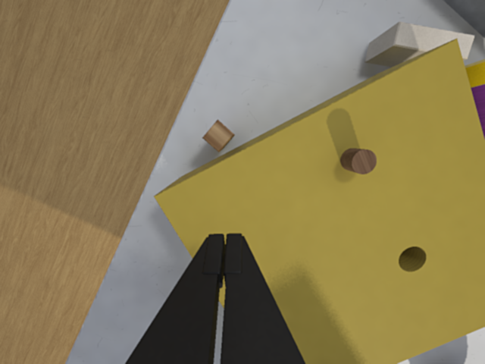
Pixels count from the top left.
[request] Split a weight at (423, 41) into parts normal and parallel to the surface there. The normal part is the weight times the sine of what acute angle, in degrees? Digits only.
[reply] 90
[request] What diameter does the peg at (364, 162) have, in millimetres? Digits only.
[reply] 14
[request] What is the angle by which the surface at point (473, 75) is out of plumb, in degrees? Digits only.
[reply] 27
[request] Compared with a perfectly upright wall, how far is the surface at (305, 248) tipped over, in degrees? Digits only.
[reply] 90
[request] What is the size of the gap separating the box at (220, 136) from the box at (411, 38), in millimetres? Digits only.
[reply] 127
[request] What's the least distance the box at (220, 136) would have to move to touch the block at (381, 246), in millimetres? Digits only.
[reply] 5
